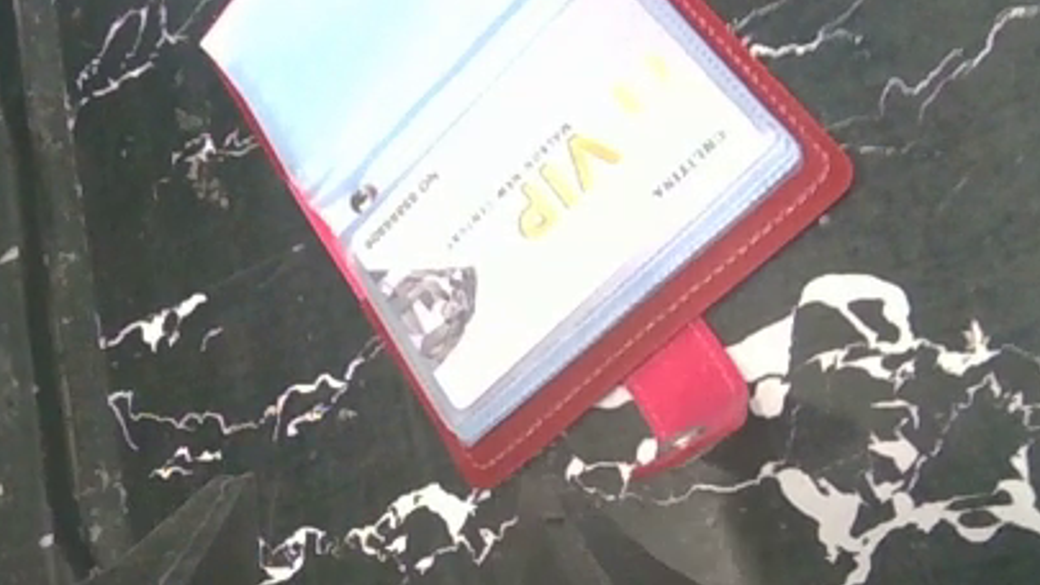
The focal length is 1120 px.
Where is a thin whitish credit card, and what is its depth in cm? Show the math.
Position in the image: (612, 150)
Edge pixels: (404, 342), (710, 53)
Apparent size = sqrt((710 - 404)^2 + (342 - 53)^2) = 421 px
Actual size ≈ 9.0 cm
Depth = focal length * actual size / apparent size = 1120 * 9.0 / 421 = 23.9 cm
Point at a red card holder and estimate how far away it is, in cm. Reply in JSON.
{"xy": [658, 355], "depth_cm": 23.0}
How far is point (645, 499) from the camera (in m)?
0.232
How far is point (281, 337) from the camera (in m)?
0.294
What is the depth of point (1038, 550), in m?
0.190
